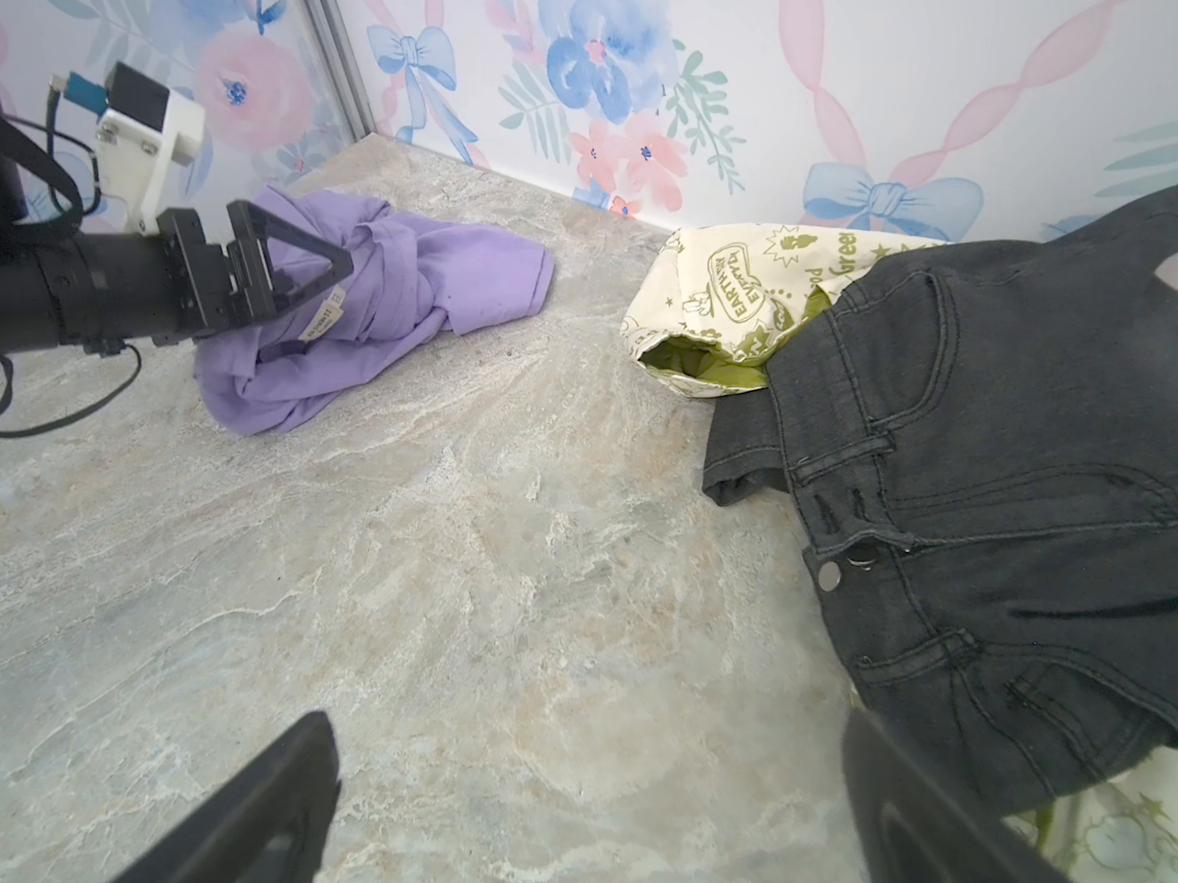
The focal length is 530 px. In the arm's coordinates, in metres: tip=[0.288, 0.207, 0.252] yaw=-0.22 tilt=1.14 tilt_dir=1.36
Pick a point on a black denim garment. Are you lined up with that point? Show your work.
Black denim garment: at (1025, 421)
Going straight down, the gripper lands at: (601, 841)
Offset right in the picture ≈ 0.229 m
Offset up in the picture ≈ 0.160 m
Picture right, in the arm's axes = (cos(yaw), sin(yaw)) = (cos(-0.22), sin(-0.22)) = (0.976, -0.218)
Picture up, in the arm's axes = (-sin(yaw), cos(yaw)) = (0.218, 0.976)
Move = offset right * picture right + offset up * picture up = 0.229 * (0.976, -0.218) + 0.160 * (0.218, 0.976) = (0.258, 0.106) m
Goal = tip + move = (0.288, 0.207) + (0.258, 0.106) = (0.546, 0.313) m
Length of the move = sqrt(0.258^2 + 0.106^2) = 0.279 m
Lined up (within 0.02 m)? 0.279 >= 0.02, so no
